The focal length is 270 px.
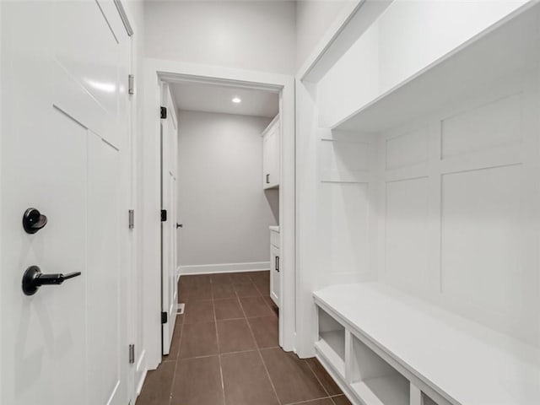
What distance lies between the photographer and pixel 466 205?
143 centimetres

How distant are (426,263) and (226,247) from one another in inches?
127

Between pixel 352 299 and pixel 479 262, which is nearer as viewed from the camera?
pixel 479 262

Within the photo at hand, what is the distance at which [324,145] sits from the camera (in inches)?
78.3

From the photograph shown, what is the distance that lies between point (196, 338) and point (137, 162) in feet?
4.89

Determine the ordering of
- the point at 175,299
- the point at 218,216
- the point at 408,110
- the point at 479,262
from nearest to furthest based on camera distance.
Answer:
the point at 479,262
the point at 408,110
the point at 175,299
the point at 218,216

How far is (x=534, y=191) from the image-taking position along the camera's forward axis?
112 cm

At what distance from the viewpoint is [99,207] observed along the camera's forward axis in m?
1.07

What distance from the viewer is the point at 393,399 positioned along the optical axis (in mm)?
1351

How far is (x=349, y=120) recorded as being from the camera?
5.90 feet

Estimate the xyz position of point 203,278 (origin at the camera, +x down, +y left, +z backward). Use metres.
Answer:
(1.14, 1.00, -4.02)

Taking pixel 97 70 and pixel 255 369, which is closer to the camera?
pixel 97 70

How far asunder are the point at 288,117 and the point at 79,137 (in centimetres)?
139

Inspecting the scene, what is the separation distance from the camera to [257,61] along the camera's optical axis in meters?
1.98

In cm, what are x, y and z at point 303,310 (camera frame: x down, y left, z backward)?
(77, -24, -192)

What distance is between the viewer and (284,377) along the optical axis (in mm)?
1692

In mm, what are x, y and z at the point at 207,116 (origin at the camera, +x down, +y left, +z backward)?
(-1398, 1026, -4355)

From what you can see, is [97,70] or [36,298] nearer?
[36,298]

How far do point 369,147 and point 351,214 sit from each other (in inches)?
21.8

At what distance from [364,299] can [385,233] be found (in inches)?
22.7

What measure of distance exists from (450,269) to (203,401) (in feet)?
5.15

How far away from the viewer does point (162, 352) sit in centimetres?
191

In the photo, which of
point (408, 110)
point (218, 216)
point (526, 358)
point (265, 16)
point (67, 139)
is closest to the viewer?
point (67, 139)
